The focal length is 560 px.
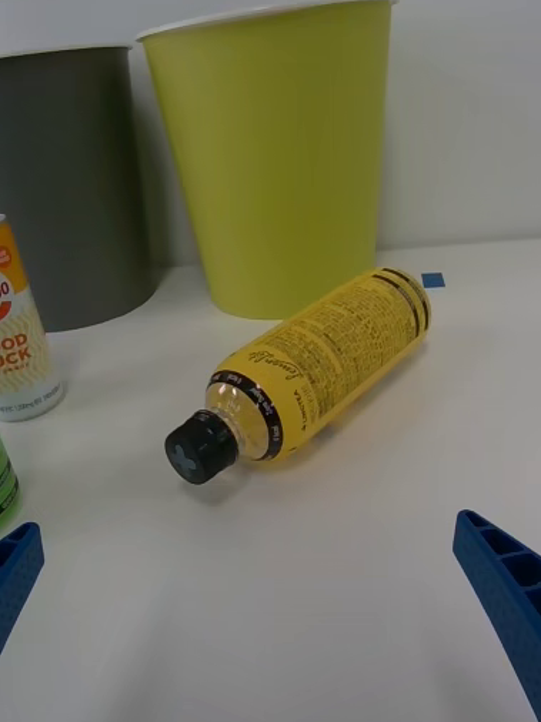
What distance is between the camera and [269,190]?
0.434 meters

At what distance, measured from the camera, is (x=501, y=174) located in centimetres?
58.3

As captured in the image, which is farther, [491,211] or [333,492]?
[491,211]

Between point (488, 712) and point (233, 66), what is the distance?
1.278 feet

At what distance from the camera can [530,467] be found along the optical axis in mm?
291

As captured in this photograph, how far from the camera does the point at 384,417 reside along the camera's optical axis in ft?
1.125

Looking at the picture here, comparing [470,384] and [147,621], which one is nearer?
[147,621]

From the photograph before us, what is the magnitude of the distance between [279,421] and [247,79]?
0.251 m

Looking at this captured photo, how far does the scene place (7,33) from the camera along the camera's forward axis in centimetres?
54.9

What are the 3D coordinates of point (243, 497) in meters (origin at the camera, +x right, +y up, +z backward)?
(-0.014, -0.072, -0.293)

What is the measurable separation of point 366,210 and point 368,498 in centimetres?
28.0

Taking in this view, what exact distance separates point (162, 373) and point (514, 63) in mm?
435

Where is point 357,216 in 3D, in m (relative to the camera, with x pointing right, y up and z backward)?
(0.072, 0.121, -0.472)

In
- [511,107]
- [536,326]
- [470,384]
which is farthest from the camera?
[511,107]

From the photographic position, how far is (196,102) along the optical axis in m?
0.410

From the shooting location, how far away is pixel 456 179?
0.589 metres

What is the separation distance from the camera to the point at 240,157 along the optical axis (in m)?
0.422

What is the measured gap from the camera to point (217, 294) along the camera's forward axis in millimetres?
518

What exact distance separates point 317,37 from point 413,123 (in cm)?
21.7

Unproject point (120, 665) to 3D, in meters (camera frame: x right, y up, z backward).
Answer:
(-0.059, -0.119, -0.213)

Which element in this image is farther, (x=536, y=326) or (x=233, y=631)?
(x=536, y=326)

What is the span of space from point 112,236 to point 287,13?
241 millimetres

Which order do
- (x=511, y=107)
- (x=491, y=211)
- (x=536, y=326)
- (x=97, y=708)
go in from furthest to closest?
(x=491, y=211)
(x=511, y=107)
(x=536, y=326)
(x=97, y=708)
